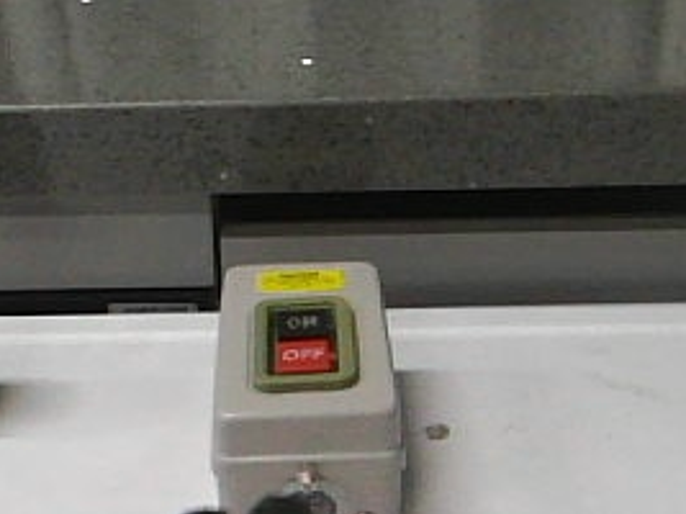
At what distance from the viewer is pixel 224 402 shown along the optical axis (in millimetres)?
385

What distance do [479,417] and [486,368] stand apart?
3.5 centimetres

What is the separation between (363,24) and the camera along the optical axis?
0.587 metres

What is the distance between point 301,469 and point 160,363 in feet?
0.440

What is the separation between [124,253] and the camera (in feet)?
1.766

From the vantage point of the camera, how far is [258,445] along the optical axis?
1.252ft

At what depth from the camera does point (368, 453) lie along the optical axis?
38.4 cm

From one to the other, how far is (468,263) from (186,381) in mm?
134

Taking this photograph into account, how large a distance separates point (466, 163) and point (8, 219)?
0.629 ft

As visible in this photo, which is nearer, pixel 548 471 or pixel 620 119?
pixel 548 471

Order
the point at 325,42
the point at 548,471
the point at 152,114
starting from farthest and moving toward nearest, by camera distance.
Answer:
the point at 325,42, the point at 152,114, the point at 548,471

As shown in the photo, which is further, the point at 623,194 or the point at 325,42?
the point at 325,42

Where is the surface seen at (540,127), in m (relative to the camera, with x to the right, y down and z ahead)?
(0.076, -0.050, 0.496)

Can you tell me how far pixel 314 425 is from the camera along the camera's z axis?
0.379 m

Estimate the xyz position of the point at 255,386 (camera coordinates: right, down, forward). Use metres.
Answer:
(-0.027, 0.040, 0.390)

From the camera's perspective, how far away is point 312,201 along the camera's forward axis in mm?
531

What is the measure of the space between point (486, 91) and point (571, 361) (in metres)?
0.110

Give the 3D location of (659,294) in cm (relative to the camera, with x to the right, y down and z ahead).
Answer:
(13.2, 1.6, 54.9)

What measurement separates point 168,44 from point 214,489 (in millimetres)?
223

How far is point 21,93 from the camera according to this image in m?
0.505

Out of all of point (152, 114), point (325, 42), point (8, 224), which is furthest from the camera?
point (325, 42)

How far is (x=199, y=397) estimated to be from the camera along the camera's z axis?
18.84 inches

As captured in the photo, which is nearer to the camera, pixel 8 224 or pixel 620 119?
pixel 620 119
